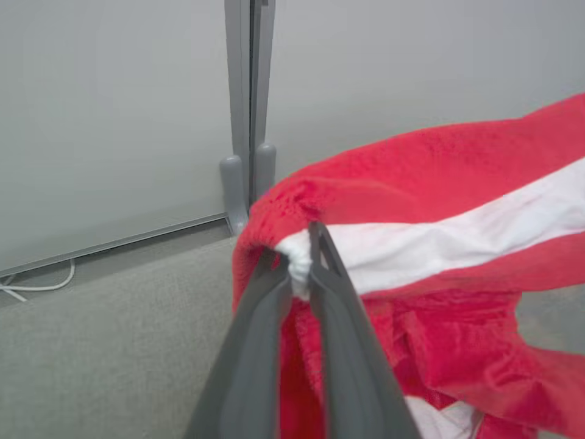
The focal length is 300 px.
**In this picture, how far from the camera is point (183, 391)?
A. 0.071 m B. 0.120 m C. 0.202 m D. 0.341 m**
C

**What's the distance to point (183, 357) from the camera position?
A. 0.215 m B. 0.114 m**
A

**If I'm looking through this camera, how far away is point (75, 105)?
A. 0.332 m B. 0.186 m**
A

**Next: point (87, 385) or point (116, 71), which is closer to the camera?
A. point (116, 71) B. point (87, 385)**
B

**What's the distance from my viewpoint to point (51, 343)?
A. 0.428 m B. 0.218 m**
B

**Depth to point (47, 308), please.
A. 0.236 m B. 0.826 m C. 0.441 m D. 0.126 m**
A

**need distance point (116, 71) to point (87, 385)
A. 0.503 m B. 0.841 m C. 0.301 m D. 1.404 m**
C

